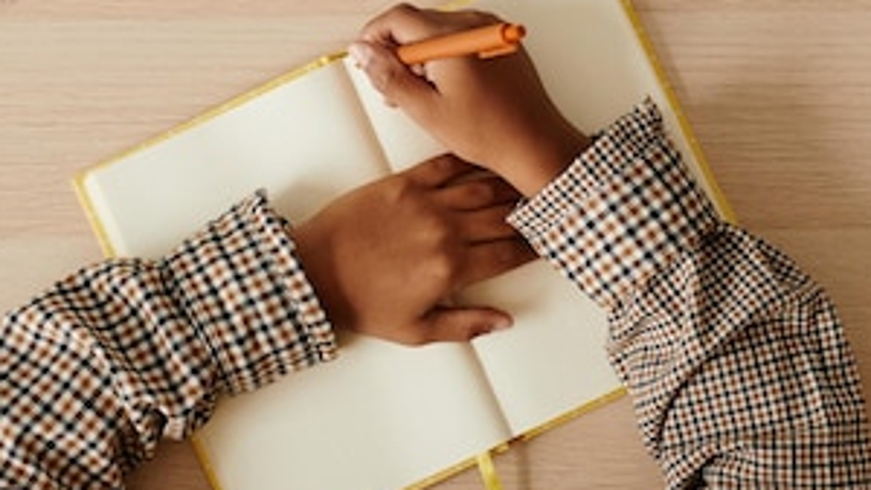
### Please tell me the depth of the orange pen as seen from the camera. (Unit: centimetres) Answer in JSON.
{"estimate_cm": 107.1}

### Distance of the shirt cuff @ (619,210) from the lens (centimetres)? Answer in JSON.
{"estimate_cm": 109.3}

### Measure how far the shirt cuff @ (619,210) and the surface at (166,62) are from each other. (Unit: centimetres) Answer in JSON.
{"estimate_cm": 23.0}

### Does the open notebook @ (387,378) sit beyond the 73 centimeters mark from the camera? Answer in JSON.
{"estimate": true}

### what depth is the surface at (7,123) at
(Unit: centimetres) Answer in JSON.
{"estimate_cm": 112.9}

